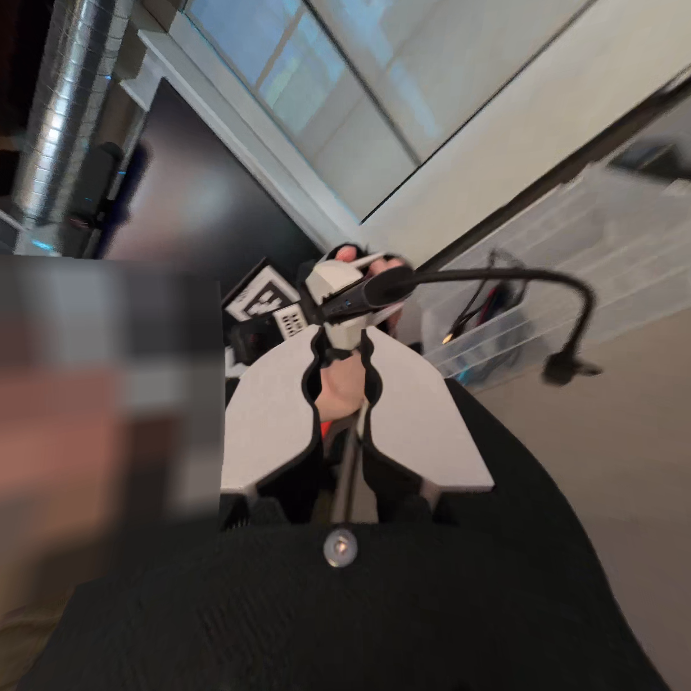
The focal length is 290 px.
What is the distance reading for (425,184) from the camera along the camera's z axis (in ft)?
8.30

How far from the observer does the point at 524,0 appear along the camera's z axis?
6.260ft

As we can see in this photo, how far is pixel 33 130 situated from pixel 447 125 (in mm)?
3108

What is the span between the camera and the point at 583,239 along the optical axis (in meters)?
0.42

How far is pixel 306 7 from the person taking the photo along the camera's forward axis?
6.858 ft

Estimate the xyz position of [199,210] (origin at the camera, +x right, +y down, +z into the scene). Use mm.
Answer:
(-747, -689, 1481)

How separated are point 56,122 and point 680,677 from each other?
3.42 metres

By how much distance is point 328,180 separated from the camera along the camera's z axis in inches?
106.43

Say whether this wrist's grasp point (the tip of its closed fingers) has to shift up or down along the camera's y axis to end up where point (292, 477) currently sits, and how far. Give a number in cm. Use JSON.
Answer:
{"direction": "down", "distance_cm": 3.8}

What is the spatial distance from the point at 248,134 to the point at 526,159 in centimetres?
228.5

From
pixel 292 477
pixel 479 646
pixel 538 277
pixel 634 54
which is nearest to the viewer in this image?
pixel 479 646

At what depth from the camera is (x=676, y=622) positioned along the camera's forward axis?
0.17 meters

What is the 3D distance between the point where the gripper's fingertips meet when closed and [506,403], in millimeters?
293

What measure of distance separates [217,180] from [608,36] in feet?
8.75

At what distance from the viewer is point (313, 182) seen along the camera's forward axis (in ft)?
8.77

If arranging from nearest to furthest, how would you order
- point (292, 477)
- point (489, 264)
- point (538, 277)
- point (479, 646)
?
point (479, 646)
point (292, 477)
point (538, 277)
point (489, 264)

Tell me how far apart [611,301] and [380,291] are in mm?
282

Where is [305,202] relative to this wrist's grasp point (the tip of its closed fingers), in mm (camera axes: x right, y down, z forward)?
(-364, -1309, 2522)

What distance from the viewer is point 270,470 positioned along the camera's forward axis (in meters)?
0.07

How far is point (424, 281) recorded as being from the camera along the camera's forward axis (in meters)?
0.12

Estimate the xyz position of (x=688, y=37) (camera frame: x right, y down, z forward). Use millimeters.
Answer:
(2164, -1941, 1830)

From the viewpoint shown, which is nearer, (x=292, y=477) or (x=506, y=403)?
(x=292, y=477)

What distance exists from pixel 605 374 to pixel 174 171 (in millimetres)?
1774

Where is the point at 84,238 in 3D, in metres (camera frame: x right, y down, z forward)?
(-1.429, -0.587, 1.584)

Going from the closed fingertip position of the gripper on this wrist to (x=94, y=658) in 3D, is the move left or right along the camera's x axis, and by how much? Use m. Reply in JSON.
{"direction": "left", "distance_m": 0.032}

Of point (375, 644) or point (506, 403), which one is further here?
point (506, 403)

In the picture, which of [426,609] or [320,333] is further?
[320,333]
